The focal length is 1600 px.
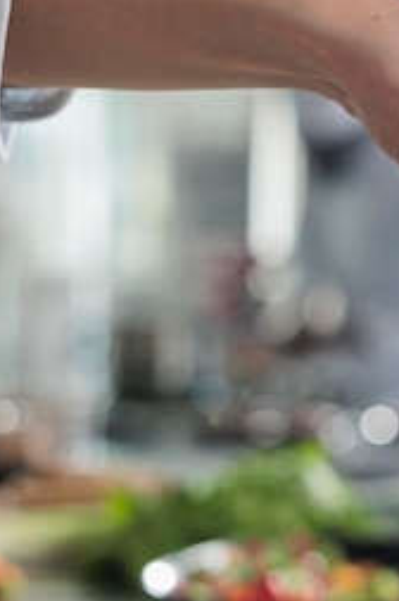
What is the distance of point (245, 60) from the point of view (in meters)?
0.83

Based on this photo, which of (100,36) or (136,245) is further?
(136,245)

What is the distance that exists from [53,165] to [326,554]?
8541mm

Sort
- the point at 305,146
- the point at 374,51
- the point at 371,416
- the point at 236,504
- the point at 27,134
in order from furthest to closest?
the point at 27,134 > the point at 305,146 > the point at 371,416 > the point at 236,504 > the point at 374,51

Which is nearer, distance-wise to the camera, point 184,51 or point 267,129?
point 184,51

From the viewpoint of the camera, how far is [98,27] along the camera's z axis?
845 mm

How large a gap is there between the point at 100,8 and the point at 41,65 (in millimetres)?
57

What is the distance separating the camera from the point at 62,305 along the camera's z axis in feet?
32.9

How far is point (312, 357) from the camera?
4748 millimetres

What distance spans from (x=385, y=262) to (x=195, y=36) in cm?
476

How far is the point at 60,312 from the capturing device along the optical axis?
1002 centimetres

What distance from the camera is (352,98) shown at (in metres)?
0.82

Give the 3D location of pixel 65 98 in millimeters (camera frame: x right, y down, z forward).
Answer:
(-84, -126, 1014)

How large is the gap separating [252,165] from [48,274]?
63.8 inches

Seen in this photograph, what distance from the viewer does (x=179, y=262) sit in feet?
34.5

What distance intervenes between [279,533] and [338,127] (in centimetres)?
411

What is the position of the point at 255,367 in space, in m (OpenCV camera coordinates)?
(0.18, 0.22, 5.20)

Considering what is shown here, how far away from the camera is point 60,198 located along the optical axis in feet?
33.5

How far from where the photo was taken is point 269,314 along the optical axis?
7.42 meters

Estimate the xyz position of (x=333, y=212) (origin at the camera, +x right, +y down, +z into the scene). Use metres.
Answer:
(0.53, -0.35, 6.36)

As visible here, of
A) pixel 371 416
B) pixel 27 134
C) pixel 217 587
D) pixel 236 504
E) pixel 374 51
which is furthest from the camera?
pixel 27 134

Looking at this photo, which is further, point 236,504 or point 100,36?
point 236,504

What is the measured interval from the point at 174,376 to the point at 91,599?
288cm
